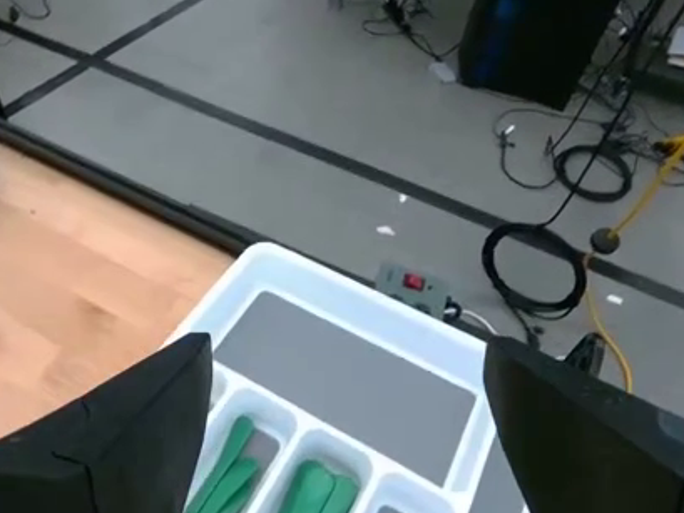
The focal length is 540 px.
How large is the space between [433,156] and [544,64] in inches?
25.34

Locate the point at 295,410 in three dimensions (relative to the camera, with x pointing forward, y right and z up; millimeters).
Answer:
(392, -35, -112)

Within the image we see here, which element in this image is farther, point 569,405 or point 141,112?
point 141,112

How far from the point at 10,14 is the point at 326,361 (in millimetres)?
2759

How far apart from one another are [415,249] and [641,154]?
110.6 centimetres

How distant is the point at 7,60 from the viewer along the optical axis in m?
2.173

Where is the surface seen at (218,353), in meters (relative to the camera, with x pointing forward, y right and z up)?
(0.447, -0.104, -0.081)

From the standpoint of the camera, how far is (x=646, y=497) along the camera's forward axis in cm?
6.7

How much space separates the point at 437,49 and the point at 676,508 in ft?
8.921

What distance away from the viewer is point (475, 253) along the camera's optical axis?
5.744 ft

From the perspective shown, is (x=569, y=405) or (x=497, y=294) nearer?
(x=569, y=405)

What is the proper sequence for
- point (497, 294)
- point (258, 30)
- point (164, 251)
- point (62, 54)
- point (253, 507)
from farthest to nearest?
point (258, 30), point (62, 54), point (497, 294), point (164, 251), point (253, 507)

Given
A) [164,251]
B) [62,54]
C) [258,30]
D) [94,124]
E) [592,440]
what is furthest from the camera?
[258,30]

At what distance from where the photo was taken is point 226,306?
0.451 m

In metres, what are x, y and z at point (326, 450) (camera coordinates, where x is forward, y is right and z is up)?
(0.387, -0.012, -0.139)

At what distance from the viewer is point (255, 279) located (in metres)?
0.480

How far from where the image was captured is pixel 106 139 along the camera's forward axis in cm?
190.3

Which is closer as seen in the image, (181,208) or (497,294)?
(181,208)

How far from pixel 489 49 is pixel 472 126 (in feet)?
1.138

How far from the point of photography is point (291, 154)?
196.5cm

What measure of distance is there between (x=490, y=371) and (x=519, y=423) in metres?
0.014

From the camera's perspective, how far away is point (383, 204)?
184.7cm

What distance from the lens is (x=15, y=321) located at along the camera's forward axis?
44.9 cm
